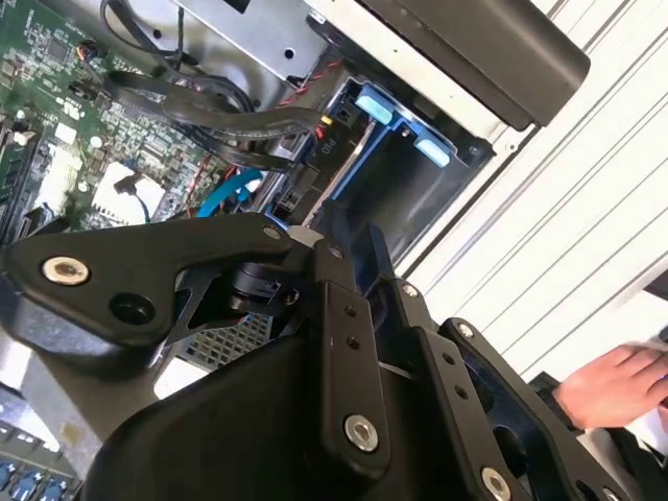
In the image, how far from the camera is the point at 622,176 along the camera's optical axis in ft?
1.105

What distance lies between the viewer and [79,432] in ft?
0.201

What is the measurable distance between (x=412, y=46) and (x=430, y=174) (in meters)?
0.087

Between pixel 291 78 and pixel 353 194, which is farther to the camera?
pixel 353 194

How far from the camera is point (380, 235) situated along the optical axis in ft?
0.530

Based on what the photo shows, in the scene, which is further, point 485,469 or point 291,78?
point 291,78

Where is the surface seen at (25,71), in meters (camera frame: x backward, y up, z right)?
(-0.290, 0.126, -0.218)

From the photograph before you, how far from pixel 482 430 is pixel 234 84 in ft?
0.929

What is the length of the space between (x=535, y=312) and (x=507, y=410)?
13.44 inches

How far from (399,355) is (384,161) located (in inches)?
9.08

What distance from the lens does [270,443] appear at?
6.5cm

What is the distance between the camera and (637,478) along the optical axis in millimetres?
723

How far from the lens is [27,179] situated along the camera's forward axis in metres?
0.325

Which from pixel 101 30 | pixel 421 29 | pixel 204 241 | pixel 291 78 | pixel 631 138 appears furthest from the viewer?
pixel 631 138

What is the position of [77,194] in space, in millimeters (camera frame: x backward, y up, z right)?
(-331, 44, -206)

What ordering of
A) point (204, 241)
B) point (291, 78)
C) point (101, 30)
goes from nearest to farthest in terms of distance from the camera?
1. point (204, 241)
2. point (291, 78)
3. point (101, 30)

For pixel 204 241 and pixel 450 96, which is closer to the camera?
pixel 204 241

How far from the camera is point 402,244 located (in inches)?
8.29

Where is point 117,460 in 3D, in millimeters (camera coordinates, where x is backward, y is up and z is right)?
(-52, -27, -28)

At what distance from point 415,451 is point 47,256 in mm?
73

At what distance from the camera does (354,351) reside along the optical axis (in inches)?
3.28

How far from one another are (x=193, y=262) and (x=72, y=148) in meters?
0.293

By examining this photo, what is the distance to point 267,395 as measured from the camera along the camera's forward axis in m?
0.074
